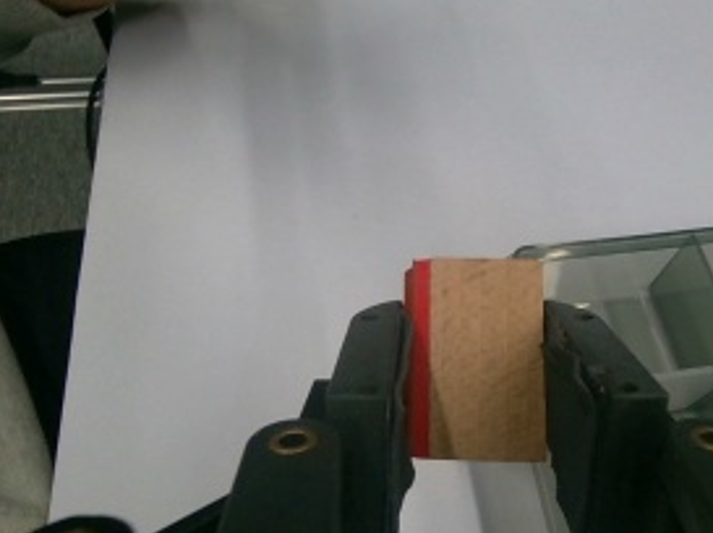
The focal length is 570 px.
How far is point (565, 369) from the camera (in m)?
0.079
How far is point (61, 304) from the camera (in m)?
0.299
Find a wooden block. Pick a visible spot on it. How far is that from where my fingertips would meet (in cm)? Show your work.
Where the fingertips would meet: at (469, 344), depth ~ 11.2 cm
Wooden block: at (474, 296), depth ~ 8.4 cm
Ahead = object depth - fingertip depth = 8.4 - 11.2 = -2.8 cm
Right of the fingertips ~ -0.2 cm
Down from the fingertips ~ -0.9 cm
Distance = sqrt(ahead**2 + right**2 + down**2) = sqrt((-2.8)**2 + (-0.2)**2 + (-0.9)**2) = 2.9 cm
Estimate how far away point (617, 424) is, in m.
0.068
